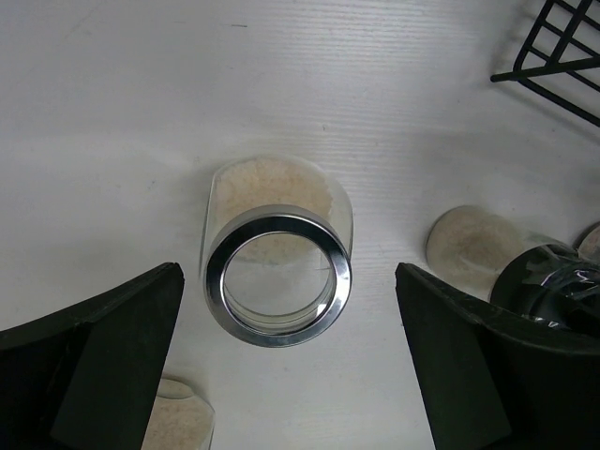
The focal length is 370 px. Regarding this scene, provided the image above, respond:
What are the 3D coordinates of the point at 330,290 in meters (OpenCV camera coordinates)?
(0.013, 0.029, 0.177)

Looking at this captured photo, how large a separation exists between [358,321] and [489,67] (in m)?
0.213

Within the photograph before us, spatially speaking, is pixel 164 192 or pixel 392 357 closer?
pixel 164 192

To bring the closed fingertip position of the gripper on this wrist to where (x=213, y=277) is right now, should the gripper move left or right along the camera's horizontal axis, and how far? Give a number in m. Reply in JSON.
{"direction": "left", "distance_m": 0.034}

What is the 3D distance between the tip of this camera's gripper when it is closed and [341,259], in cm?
3.2

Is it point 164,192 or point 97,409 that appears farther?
point 164,192

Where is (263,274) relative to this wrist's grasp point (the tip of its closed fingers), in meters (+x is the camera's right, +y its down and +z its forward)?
(-0.024, 0.017, 0.131)

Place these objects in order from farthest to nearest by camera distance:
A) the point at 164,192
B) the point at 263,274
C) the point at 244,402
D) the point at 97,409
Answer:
the point at 244,402 → the point at 263,274 → the point at 164,192 → the point at 97,409

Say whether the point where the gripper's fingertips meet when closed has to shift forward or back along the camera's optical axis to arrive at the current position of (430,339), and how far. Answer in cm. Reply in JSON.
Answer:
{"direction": "back", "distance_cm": 3.7}

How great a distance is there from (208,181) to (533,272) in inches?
8.03

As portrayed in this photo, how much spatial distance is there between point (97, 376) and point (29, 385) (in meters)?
0.023

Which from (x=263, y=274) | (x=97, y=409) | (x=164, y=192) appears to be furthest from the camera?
(x=263, y=274)

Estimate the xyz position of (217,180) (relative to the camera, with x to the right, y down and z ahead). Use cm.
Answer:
(-5.9, -3.4, 25.4)

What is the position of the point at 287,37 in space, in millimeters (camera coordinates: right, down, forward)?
(-10, -122, 231)

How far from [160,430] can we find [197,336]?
6.9 centimetres

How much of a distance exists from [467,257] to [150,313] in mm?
199

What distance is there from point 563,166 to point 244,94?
25.0 centimetres

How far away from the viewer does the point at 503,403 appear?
7.3 cm

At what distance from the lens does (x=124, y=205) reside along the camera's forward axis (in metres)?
0.251

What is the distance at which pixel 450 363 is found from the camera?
0.098 m

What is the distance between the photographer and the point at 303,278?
28.6 centimetres

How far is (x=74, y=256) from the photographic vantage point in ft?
0.846

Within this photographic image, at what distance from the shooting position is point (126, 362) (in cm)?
10.3

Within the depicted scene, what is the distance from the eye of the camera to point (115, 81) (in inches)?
8.93

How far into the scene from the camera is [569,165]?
0.933 ft

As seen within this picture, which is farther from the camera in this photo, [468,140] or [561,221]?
[561,221]

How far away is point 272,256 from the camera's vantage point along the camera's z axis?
0.277 metres
